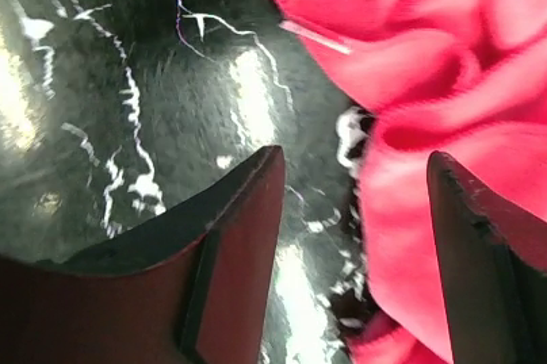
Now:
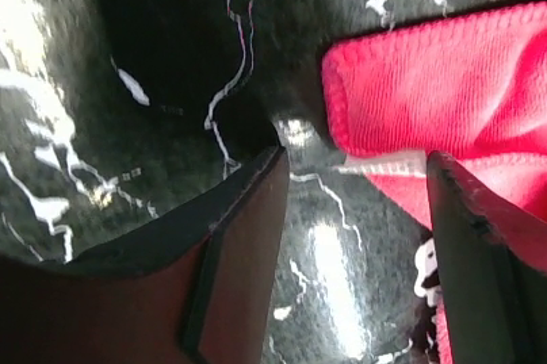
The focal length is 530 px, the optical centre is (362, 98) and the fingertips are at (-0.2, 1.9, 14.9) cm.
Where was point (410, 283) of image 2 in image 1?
[335, 151]
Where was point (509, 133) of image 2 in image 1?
[413, 10]
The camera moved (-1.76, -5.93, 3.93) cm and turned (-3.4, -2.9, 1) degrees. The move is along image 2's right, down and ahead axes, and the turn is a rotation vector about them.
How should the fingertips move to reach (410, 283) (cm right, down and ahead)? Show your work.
Same point in image 1: (335, 151)
Lens distortion: small
Without the rotation = (335, 151) rotated by (3.4, 2.9, -1) degrees = (363, 120)
Disparity in y = 120 − 283 = -163 px
Pixels from centre = 120 − 98 = 22 px
Depth = (focal length × move down − pixels from centre × move ahead) ÷ disparity = (530 × (-5.93) − 22 × 3.93) ÷ (-163) = (-3142.9 − 86.46) ÷ (-163) = -3229.36 ÷ (-163) = 19.8 cm
Right of the camera = (x − centre x) × depth ÷ focal length = (410 − 362) × 19.8 ÷ 530 = 1.8 cm
Down from the camera = (y − centre y) × depth ÷ focal length = (283 − 98) × 19.8 ÷ 530 = 6.9 cm
Offset = (right, down, depth) − fingertips = (1.8, 6.9, 19.8) − (-0.2, 1.9, 14.9) = (2.0, 5.0, 4.9) cm
Between the fingers? no
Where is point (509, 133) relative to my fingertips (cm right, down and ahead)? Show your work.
Same point in image 1: (413, 10)
Lens distortion: small
Without the rotation = (413, 10) rotated by (3.4, 2.9, -1) degrees = (439, -24)
Disparity in y = -24 − 133 = -157 px
Pixels from centre = -24 − 98 = -122 px
Depth = (focal length × move down − pixels from centre × move ahead) ÷ disparity = (530 × (-5.93) − (-122) × 3.93) ÷ (-157) = (-3142.9 − (-479.46)) ÷ (-157) = -2663.44 ÷ (-157) = 17.0 cm
Right of the camera = (x − centre x) × depth ÷ focal length = (509 − 362) × 17.0 ÷ 530 = 4.7 cm
Down from the camera = (y − centre y) × depth ÷ focal length = (133 − 98) × 17.0 ÷ 530 = 1.1 cm
Offset = (right, down, depth) − fingertips = (4.7, 1.1, 17.0) − (-0.2, 1.9, 14.9) = (4.9, -0.8, 2.1) cm
Between the fingers? no
